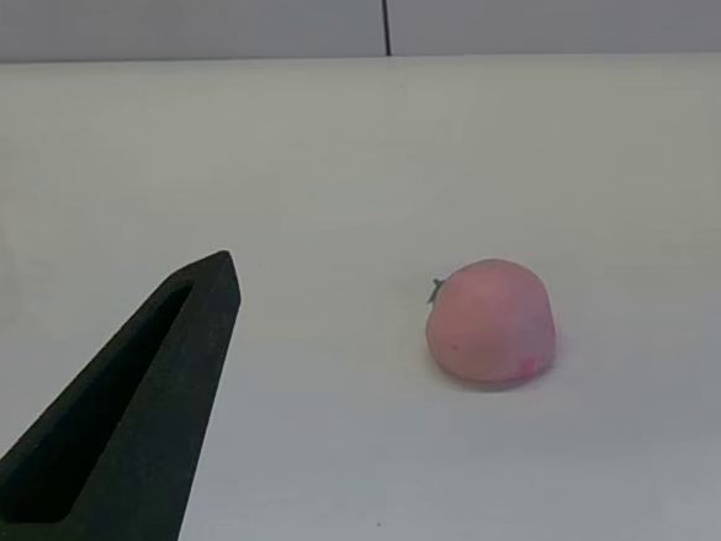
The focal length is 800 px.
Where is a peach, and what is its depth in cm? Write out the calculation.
Pixel: (489, 324)
Opposite edges: (427, 335), (550, 311)
Span in the image = √((550 - 427)² + (335 - 311)²) = 125 px
True span ≈ 5.6 cm
Distance = focal length × true span / span in the image = 800 × 5.6 / 125 = 35.8 cm
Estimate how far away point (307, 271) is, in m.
0.44
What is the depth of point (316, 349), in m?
0.39
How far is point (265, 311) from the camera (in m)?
0.41
